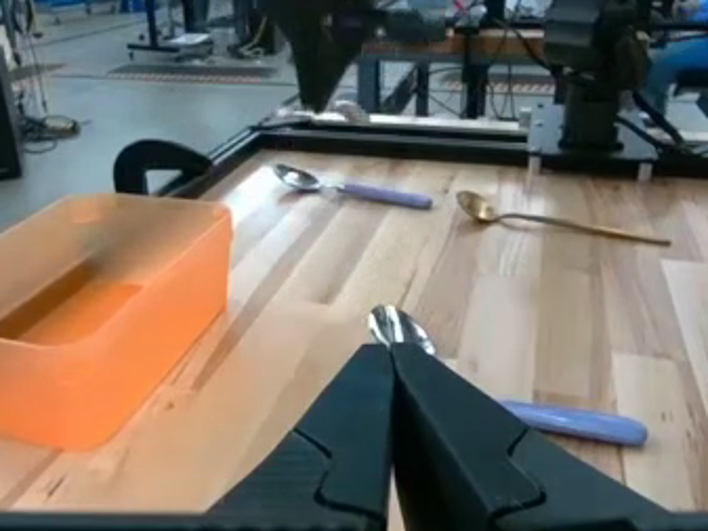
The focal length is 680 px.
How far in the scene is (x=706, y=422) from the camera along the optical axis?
13.93 inches

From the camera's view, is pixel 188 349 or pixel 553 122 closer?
pixel 188 349

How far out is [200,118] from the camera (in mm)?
4161

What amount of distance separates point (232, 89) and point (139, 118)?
889mm

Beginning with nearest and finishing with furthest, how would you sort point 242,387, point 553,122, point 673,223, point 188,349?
point 242,387, point 188,349, point 673,223, point 553,122

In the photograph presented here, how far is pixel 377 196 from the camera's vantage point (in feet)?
2.104

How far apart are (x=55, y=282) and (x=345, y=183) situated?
313 millimetres

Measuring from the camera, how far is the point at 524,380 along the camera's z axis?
1.275 ft

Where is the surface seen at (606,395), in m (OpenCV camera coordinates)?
(0.137, 0.071, 0.376)

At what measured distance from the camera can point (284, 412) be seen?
0.365 metres

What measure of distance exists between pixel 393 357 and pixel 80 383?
254 millimetres

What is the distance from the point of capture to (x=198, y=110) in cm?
431.4

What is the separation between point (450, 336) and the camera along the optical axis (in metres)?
0.431

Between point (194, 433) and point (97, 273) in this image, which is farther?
point (97, 273)

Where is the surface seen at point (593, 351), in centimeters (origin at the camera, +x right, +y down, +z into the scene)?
(14.4, 5.2, 41.4)

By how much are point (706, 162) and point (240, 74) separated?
4.884m

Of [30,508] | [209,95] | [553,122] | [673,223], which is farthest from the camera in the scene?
[209,95]

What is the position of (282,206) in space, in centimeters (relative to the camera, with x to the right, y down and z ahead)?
(-6.7, -5.5, 63.1)

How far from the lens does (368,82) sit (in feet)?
6.060

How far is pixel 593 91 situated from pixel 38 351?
579mm

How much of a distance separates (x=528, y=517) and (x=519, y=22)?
179.6 cm

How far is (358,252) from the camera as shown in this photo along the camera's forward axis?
54.5 centimetres
